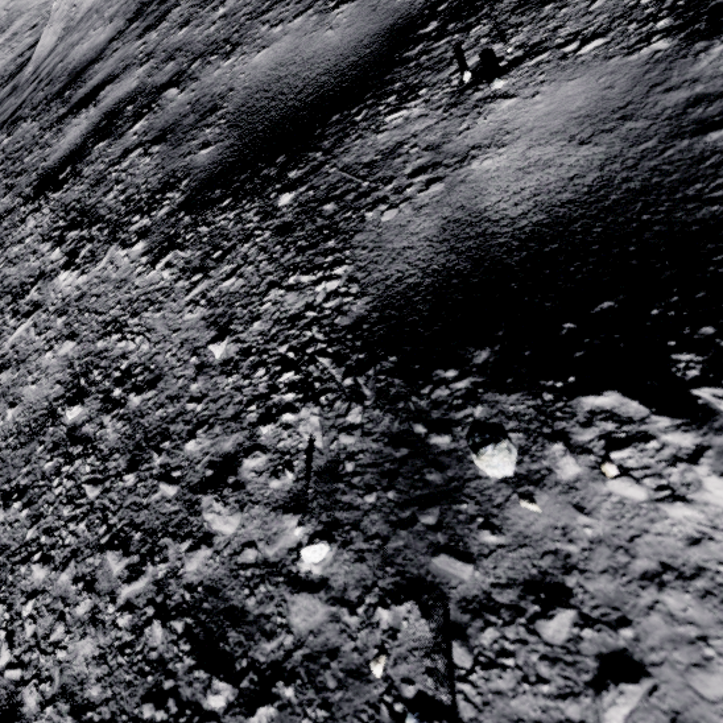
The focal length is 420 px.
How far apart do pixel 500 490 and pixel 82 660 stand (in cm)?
93

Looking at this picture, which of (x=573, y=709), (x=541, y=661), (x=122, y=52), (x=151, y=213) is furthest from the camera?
(x=122, y=52)

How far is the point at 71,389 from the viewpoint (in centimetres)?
139

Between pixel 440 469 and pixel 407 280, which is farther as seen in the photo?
pixel 407 280

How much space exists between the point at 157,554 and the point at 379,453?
0.55m

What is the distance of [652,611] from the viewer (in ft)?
1.55

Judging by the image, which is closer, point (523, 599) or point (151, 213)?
point (523, 599)

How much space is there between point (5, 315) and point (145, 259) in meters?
1.10

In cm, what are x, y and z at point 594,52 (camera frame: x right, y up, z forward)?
(52, 69, 97)

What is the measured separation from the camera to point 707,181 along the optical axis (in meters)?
0.69

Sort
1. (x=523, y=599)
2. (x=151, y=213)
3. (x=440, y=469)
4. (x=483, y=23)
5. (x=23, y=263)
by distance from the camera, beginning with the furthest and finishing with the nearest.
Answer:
(x=23, y=263)
(x=151, y=213)
(x=483, y=23)
(x=440, y=469)
(x=523, y=599)

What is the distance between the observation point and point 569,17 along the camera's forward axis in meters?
1.06

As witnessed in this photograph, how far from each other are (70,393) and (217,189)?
0.87 metres

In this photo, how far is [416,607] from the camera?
59cm

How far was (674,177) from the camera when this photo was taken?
722 millimetres

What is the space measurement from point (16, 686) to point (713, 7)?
6.72 ft

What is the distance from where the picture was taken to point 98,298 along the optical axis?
5.23ft

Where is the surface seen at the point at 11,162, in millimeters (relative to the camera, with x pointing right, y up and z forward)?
(-3180, 1797, 3722)

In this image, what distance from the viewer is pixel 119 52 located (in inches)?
141

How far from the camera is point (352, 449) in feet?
2.55

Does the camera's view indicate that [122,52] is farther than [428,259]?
Yes

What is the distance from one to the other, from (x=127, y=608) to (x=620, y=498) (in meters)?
0.94

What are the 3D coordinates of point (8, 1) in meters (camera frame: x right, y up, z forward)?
(-27.11, 27.55, 31.61)
